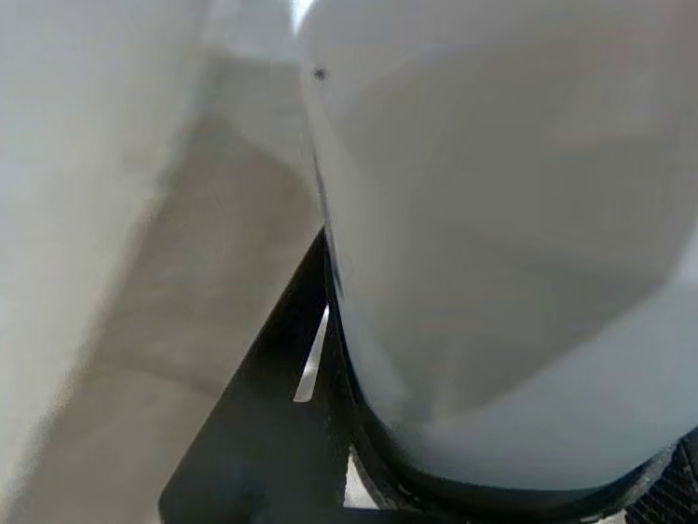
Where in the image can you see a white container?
(570, 204)

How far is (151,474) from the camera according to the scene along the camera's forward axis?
1.081ft

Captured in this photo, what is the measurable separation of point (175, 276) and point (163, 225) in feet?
0.098

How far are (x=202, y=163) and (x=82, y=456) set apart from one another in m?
0.170

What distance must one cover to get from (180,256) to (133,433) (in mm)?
97

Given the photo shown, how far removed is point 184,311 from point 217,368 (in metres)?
0.036

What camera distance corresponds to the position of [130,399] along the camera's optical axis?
1.098 ft

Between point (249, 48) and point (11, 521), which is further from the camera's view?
point (249, 48)

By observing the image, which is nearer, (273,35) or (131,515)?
(131,515)

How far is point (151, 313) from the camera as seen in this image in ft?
1.129

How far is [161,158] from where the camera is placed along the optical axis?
1.154 ft

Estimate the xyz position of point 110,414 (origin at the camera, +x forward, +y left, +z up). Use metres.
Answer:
(0.332, 0.124, -0.080)

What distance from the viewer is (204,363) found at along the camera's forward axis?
343 millimetres

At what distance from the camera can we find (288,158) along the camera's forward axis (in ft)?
1.213

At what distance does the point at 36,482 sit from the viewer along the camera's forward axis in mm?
322

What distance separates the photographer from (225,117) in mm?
369

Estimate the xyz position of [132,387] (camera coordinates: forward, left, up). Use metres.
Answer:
(0.336, 0.114, -0.067)
